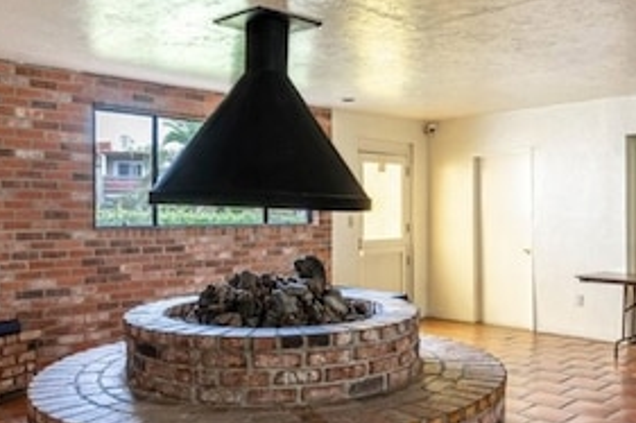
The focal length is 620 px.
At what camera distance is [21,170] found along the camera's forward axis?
167 inches

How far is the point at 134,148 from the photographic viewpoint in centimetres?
487

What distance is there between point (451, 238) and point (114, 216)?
3.82 m

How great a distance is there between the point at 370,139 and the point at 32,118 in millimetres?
3367

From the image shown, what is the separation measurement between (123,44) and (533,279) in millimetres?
4580

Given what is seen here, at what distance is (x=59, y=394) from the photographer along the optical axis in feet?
8.92

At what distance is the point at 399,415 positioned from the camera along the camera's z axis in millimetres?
2462

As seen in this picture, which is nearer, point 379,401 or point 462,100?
point 379,401

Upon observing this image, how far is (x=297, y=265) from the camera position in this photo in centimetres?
379

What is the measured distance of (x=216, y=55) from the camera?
4.00 metres

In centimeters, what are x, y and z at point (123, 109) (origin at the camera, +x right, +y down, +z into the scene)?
(-148, -77, 478)

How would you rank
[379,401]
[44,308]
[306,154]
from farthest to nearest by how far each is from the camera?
[44,308] → [306,154] → [379,401]

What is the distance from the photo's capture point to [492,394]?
8.97 ft

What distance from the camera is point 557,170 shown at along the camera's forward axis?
6.06 meters

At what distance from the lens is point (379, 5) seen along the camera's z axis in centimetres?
300

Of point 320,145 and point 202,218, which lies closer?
point 320,145

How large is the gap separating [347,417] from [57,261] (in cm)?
279

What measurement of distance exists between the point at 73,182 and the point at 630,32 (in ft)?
12.3

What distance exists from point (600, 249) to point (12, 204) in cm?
499

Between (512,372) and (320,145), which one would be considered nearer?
(320,145)

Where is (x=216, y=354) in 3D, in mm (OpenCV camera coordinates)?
(-429, 608, 2632)

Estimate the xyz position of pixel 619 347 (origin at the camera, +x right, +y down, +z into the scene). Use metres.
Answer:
(2.66, 1.20, 5.39)

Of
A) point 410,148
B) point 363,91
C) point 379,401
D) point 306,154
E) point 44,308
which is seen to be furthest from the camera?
point 410,148
